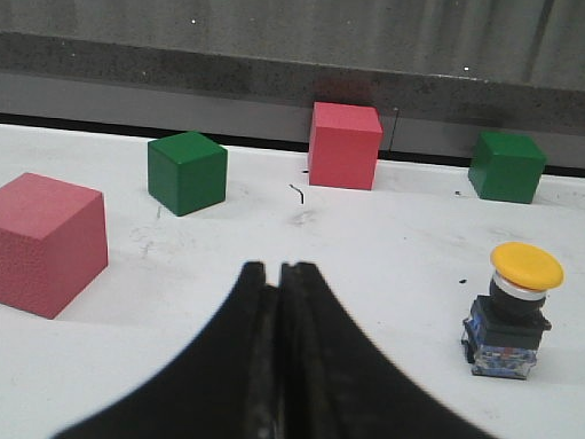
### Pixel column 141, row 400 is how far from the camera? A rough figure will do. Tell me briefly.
7 centimetres or so.

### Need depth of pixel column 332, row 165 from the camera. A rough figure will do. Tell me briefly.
Around 51 centimetres.

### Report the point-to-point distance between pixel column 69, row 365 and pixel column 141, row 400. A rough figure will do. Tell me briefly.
I get 28 centimetres.

